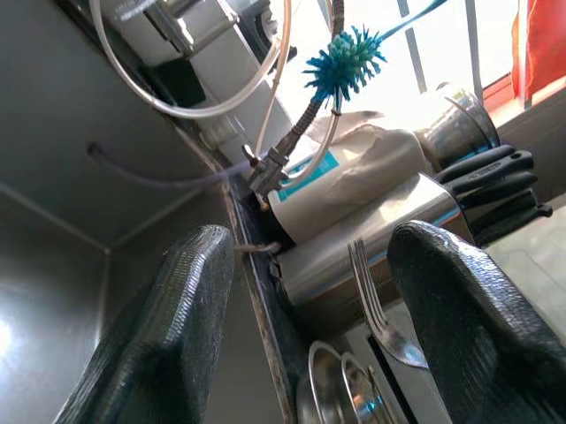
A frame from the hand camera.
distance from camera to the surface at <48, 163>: 0.445 m
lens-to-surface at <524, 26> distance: 0.563 m
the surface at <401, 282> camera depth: 0.099 m
